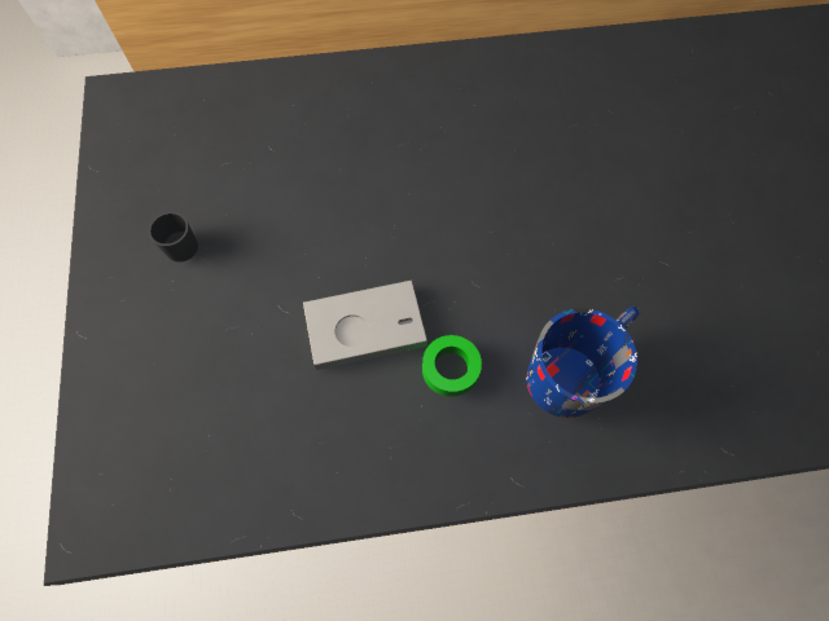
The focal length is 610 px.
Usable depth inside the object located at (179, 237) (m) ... 0.032 m
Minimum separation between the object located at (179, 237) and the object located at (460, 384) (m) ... 0.254 m
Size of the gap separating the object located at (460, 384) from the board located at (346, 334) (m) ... 0.005 m
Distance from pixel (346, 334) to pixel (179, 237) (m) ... 0.204 m
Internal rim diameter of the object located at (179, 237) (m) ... 0.034 m
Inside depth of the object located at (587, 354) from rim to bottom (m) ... 0.074 m
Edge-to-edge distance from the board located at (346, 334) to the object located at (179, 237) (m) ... 0.128 m
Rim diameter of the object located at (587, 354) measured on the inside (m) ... 0.074 m
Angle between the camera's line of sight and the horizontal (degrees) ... 67 deg
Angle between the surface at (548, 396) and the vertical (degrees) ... 4 deg
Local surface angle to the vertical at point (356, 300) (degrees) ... 90 deg
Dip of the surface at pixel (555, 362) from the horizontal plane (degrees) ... 0 deg
